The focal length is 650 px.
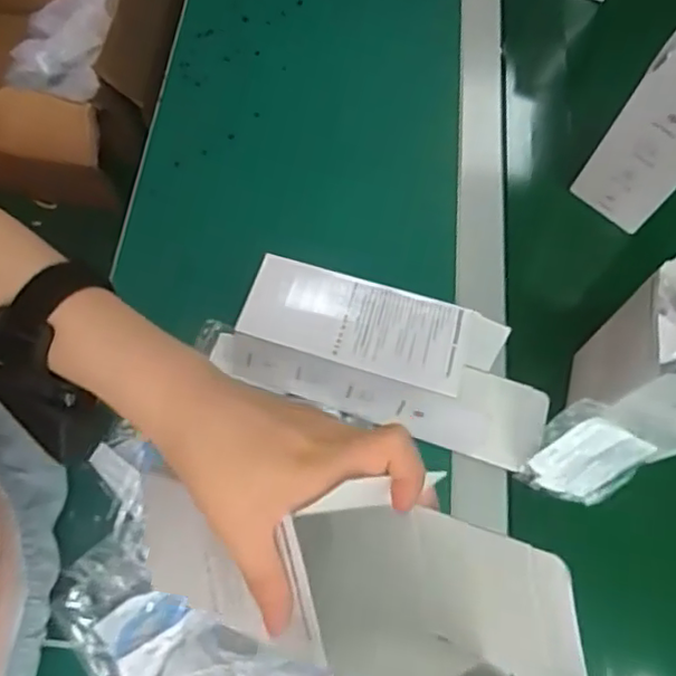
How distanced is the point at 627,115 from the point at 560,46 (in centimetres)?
59.0

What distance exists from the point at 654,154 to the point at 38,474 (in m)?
0.502

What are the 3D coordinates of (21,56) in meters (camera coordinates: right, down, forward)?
(-0.680, -0.608, 1.364)

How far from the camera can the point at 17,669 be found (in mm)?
388

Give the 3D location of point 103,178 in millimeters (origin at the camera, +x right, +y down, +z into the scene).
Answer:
(-446, -308, 1232)

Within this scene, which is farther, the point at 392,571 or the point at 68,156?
the point at 68,156

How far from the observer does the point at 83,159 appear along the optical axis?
1.223 m

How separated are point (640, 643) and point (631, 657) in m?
0.015

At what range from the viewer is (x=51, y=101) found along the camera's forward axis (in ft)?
3.827

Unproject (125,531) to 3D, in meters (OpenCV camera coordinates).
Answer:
(-0.151, 0.135, 0.493)

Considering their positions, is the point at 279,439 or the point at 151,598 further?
the point at 151,598

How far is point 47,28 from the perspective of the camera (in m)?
1.480

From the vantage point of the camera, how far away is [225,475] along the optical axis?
0.292 metres

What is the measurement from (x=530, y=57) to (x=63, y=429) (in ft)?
3.189

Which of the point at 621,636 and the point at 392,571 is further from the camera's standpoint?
the point at 621,636

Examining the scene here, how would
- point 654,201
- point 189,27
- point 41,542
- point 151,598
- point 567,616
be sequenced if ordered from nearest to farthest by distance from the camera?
1. point 567,616
2. point 41,542
3. point 151,598
4. point 654,201
5. point 189,27

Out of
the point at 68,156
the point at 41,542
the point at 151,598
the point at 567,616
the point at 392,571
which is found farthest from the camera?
the point at 68,156

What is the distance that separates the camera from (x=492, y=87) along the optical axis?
1.001 m

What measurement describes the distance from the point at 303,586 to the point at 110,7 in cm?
145.8

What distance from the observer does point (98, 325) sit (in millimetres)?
324

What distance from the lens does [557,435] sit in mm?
474

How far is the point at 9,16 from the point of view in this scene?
4.888 feet

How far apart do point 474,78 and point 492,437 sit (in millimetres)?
717
